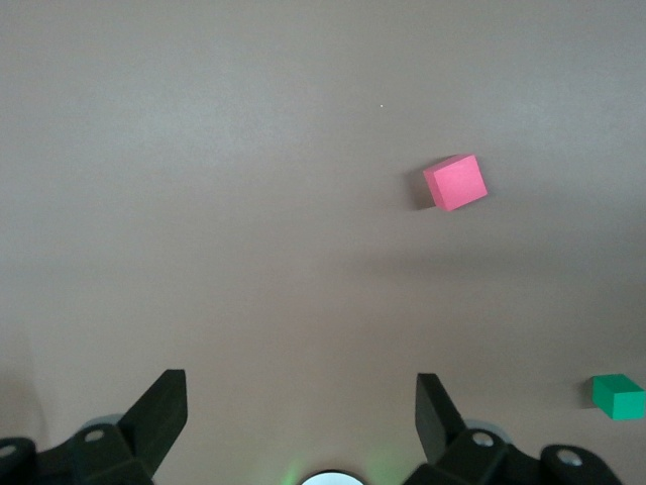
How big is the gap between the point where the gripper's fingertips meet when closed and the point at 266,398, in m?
0.561

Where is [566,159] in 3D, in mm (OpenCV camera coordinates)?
(361, -132, 582)

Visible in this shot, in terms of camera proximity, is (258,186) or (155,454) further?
(258,186)

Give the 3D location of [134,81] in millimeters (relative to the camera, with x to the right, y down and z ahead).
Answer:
(-279, -241, 565)

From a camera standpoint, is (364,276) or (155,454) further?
(364,276)

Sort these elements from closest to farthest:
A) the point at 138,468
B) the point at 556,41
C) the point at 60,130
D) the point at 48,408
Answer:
the point at 138,468 → the point at 556,41 → the point at 60,130 → the point at 48,408

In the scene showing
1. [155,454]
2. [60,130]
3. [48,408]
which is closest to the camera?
[155,454]

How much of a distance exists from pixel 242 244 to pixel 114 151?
0.237 m

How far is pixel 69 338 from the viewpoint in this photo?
0.661m

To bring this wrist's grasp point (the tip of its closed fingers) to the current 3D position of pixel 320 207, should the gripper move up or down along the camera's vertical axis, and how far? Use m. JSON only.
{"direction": "up", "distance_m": 0.122}

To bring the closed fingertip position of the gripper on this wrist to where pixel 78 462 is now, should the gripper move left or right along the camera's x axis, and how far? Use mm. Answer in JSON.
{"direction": "left", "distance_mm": 50}

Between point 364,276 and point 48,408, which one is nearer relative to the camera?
point 364,276

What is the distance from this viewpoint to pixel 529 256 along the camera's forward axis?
2.020 feet

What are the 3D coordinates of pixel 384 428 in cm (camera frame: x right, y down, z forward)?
(10.3, 32.2, 69.0)

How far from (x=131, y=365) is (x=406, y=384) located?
474 mm

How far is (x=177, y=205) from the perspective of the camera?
0.606 metres

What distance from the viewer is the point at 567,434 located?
68.7 cm

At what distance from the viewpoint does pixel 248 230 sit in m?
0.613

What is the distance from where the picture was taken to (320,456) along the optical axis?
2.313 feet

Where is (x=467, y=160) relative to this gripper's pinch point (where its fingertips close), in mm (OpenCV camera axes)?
(202, -179, 362)

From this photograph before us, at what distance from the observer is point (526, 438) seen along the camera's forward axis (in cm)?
69.0

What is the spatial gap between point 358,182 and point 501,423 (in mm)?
493

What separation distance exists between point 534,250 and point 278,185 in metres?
0.414

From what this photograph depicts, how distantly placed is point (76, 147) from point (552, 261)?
0.759m

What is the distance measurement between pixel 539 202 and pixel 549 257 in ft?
0.296

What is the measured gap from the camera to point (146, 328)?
65.4 cm

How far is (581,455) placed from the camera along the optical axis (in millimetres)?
96
